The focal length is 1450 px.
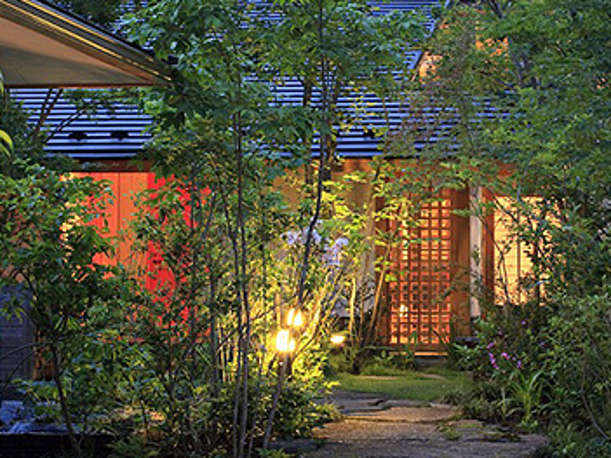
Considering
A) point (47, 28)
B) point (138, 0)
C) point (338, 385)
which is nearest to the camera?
point (47, 28)

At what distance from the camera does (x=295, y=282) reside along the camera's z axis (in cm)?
1072

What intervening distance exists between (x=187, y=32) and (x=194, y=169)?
931 mm

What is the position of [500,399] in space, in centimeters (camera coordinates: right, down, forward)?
(159, 139, 1177)

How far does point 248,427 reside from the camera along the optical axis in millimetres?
9956

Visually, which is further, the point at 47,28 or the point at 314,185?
the point at 314,185

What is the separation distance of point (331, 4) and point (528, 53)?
2.87 m

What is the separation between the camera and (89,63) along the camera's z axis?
9.30m

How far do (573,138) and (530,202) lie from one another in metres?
1.98

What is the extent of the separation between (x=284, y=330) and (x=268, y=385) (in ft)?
1.31

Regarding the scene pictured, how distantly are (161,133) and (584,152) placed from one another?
285 cm

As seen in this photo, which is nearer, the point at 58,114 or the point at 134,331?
the point at 134,331

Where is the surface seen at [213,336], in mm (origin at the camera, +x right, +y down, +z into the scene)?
(-605, 711, 9613)

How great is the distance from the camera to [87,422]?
10176 mm

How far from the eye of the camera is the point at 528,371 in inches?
449

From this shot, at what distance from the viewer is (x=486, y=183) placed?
1226 centimetres

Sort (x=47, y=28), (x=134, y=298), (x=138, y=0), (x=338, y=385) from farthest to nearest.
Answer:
(x=138, y=0) > (x=338, y=385) > (x=134, y=298) > (x=47, y=28)

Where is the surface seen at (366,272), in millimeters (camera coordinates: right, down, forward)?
(651, 464, 15483)

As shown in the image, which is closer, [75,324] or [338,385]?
[75,324]

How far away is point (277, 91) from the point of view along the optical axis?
10.1 meters

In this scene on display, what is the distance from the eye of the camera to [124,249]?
16.5 meters

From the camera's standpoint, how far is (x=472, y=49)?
13878 millimetres

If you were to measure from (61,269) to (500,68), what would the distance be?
572 centimetres
